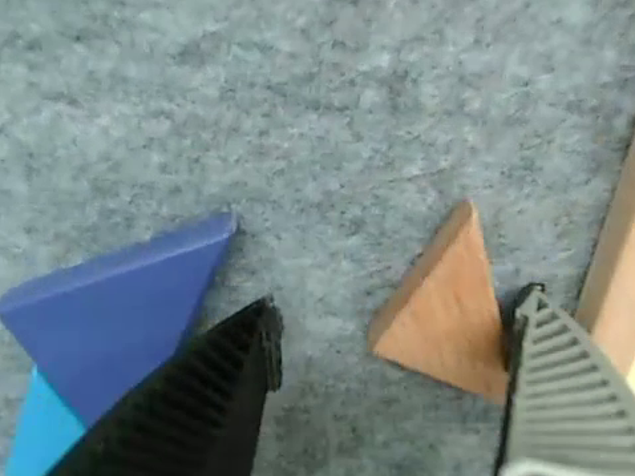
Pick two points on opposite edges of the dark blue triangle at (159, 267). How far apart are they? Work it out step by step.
Physical size ~ 4.8 cm
Opposite edges: (39, 367), (225, 213)
Apparent size = sqrt((225 - 39)**2 + (367 - 213)**2) = 241 px
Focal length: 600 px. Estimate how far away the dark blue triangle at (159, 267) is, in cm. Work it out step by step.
Distance = focal length * physical size / apparent size = 600 * 4.8 / 241 = 12.0 cm
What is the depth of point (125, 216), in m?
0.111
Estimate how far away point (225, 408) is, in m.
0.097
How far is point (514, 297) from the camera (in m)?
0.118
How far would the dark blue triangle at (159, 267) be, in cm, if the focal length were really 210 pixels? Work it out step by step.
Distance = focal length * physical size / apparent size = 210 * 4.8 / 241 = 4.2 cm
